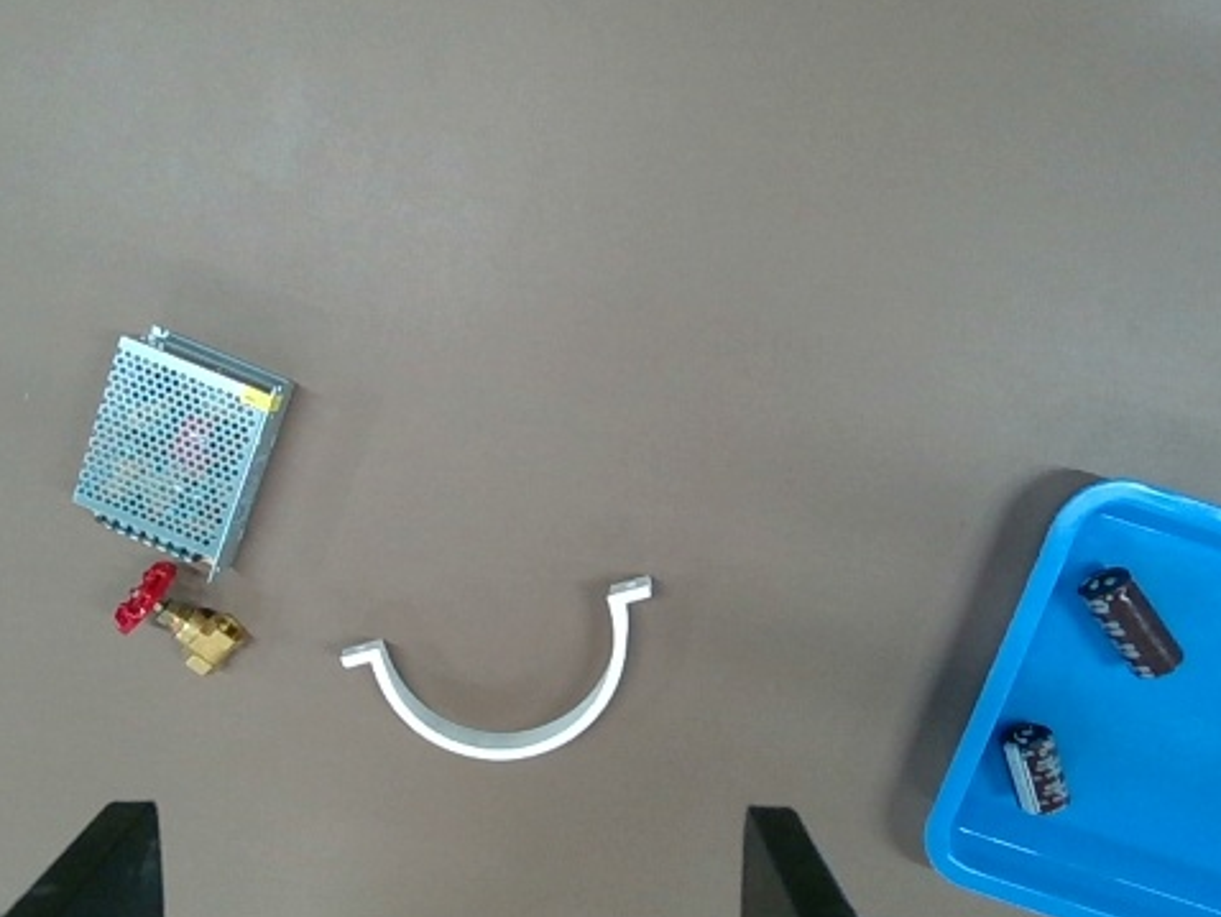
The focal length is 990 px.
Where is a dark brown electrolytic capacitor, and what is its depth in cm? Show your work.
Position in the image: (1114, 601)
Edge pixels: (1097, 573), (1165, 672)
Span in the image = √((1165 - 1097)² + (672 - 573)²) = 120 px
Real span ≈ 6.7 cm
Distance from the camera = focal length · real span / span in the image = 990 · 6.7 / 120 = 55.3 cm
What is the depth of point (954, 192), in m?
0.562
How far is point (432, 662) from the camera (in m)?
0.640
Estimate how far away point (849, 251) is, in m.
0.573
